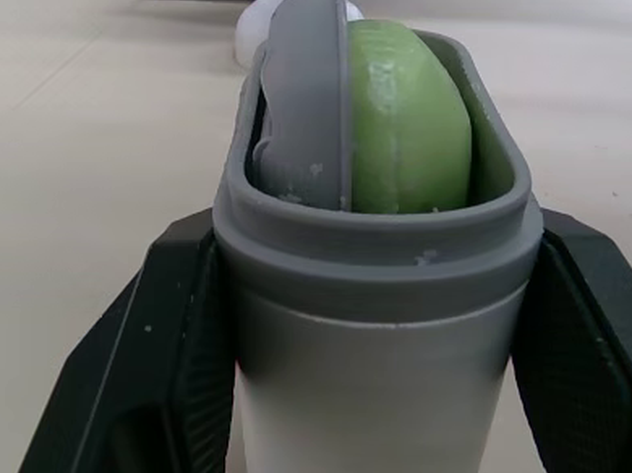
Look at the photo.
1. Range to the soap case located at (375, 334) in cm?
Approx. 7.3 centimeters.
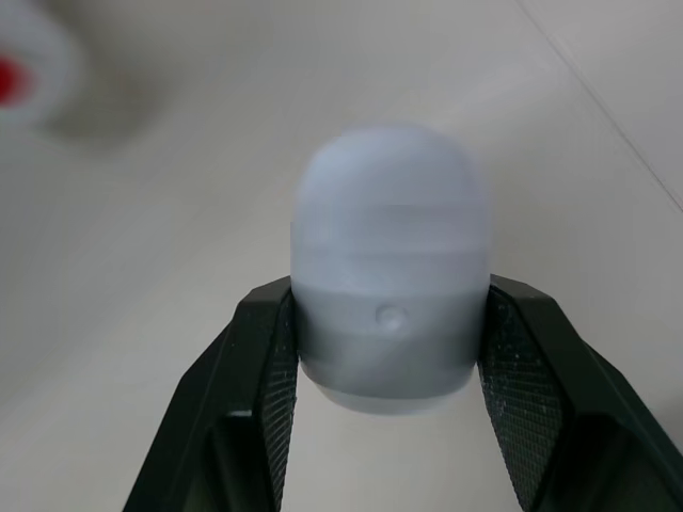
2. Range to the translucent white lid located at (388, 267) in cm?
Approx. 7.6 centimeters.
